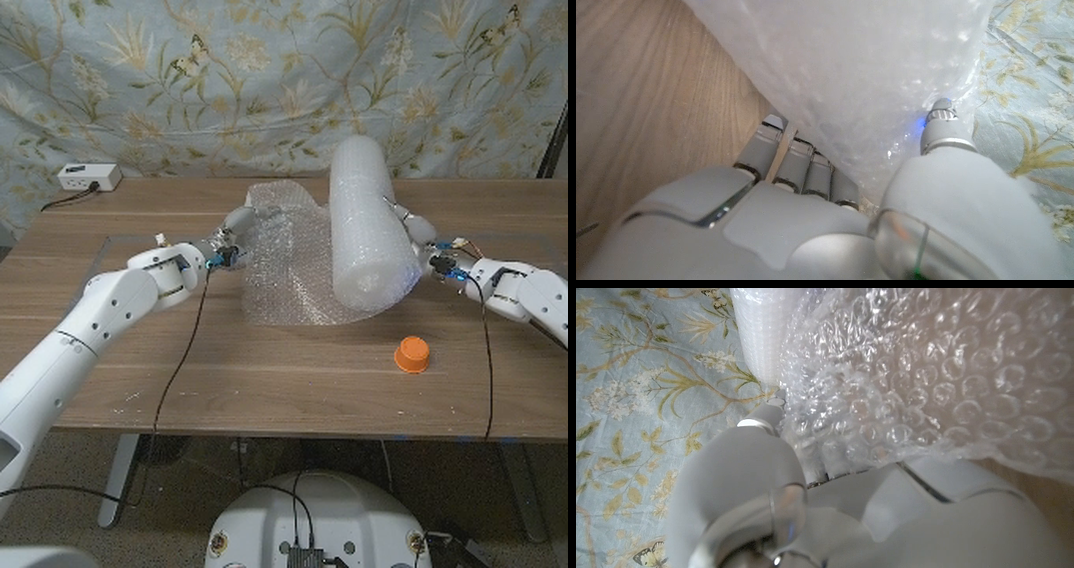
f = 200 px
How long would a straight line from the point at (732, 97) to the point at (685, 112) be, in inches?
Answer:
About 3.0 inches, straight-line.
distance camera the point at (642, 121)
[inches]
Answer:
Roughly 5.5 inches.
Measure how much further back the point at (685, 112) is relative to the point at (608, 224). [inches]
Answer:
Something like 2.9 inches.
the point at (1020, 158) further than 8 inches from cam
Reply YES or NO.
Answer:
YES
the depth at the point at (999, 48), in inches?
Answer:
18.9 inches or so.
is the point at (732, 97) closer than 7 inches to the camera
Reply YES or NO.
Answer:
NO
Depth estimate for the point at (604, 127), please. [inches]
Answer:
Close to 4.7 inches.
